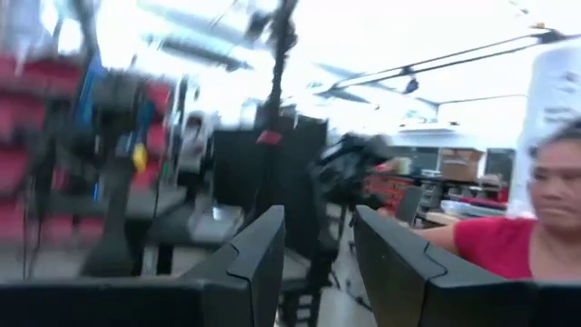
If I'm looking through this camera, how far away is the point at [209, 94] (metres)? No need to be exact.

Maybe 3.96 metres.

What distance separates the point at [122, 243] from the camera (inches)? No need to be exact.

I'd say 27 inches.

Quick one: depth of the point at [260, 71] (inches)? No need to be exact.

Approximately 162 inches.

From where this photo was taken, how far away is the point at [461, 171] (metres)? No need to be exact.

Roughly 3.03 metres from the viewpoint.

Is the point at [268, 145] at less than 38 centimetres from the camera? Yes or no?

no

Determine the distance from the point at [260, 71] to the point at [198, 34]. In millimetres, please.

approx 911 millimetres

